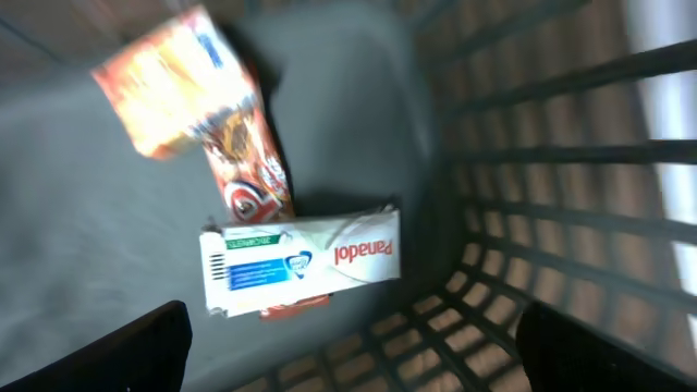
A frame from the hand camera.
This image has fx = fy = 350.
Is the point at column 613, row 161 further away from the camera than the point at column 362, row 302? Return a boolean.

False

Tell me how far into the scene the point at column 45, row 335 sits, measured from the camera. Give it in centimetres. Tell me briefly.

22.3 cm from the camera.

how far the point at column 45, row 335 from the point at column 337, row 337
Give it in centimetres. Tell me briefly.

About 18.9 cm, straight-line.

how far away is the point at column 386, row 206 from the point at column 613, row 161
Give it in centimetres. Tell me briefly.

I'd say 14.5 cm.

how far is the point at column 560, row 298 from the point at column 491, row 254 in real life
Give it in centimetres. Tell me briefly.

About 5.5 cm apart.

